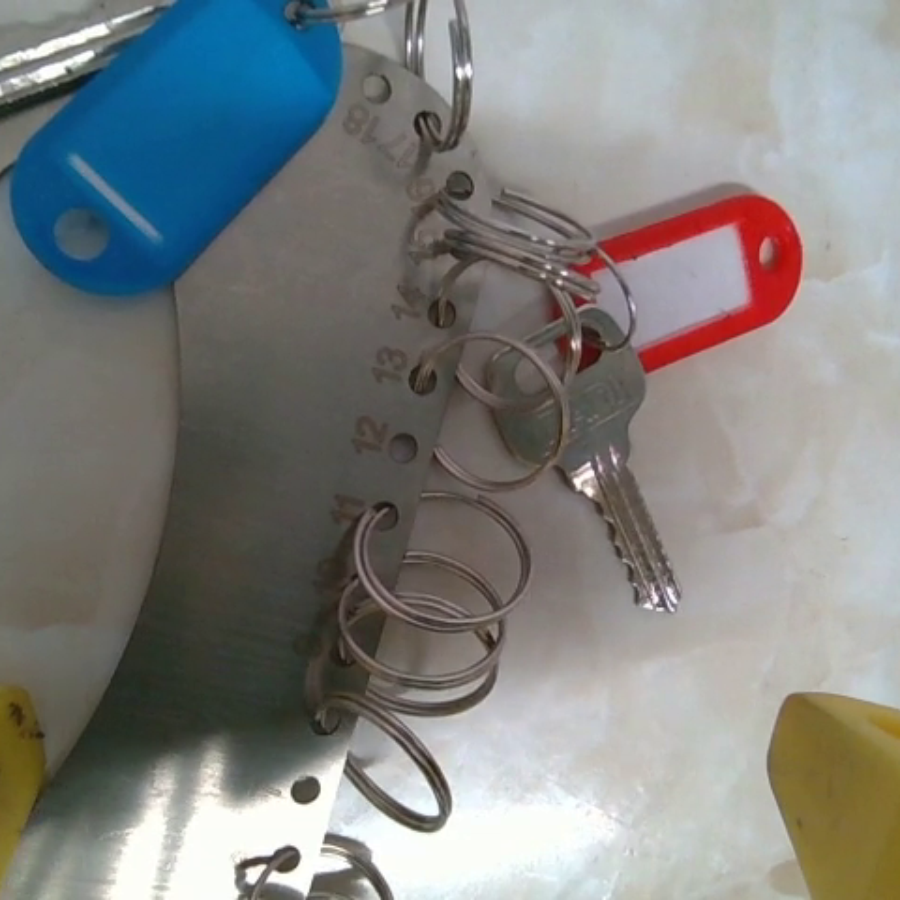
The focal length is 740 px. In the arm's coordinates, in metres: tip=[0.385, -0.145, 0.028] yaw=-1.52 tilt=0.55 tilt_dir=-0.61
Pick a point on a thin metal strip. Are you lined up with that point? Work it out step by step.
Thin metal strip: at (304, 338)
Going straight down, the gripper lands at: (373, 693)
Gap right in the picture ≈ -0.009 m
Gap up in the picture ≈ 0.050 m
Picture right, in the arm's axes = (cos(yaw), sin(yaw)) = (cos(-1.52), sin(-1.52)) = (0.051, -0.999)
Picture up, in the arm's axes = (-sin(yaw), cos(yaw)) = (0.999, 0.051)
Move = gap right × picture right + gap up × picture up = -0.009 × (0.051, -0.999) + 0.050 × (0.999, 0.051) = (0.049, 0.012) m
Goal = tip + move = (0.385, -0.145) + (0.049, 0.012) = (0.434, -0.133) m
Distance to move = √(0.049² + 0.012²) = 0.050 m
Lined up (within 0.02 m)? 0.050 ≥ 0.02, so no
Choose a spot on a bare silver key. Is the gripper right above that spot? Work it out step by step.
Bare silver key: at (608, 392)
Going straight down, the gripper lands at: (373, 693)
Gap right in the picture ≈ 0.040 m
Gap up in the picture ≈ 0.043 m
Picture right, in the arm's axes = (cos(yaw), sin(yaw)) = (cos(-1.52), sin(-1.52)) = (0.051, -0.999)
Picture up, in the arm's axes = (-sin(yaw), cos(yaw)) = (0.999, 0.051)
Move = gap right × picture right + gap up × picture up = 0.040 × (0.051, -0.999) + 0.043 × (0.999, 0.051) = (0.045, -0.038) m
Goal = tip + move = (0.385, -0.145) + (0.045, -0.038) = (0.430, -0.183) m
Distance to move = √(0.045² + (-0.038)²) = 0.059 m
Lined up (within 0.02 m)? 0.059 ≥ 0.02, so no
